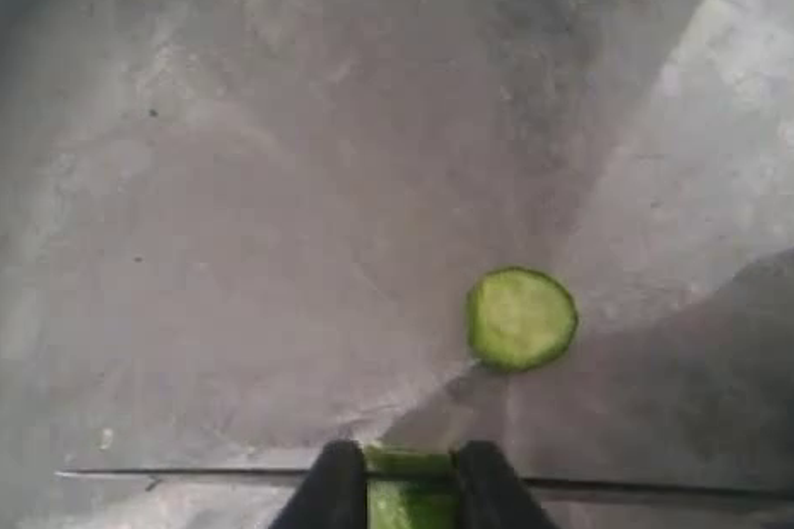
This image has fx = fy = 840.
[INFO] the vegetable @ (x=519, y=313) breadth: 2 centimeters
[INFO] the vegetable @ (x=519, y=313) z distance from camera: 17 centimeters
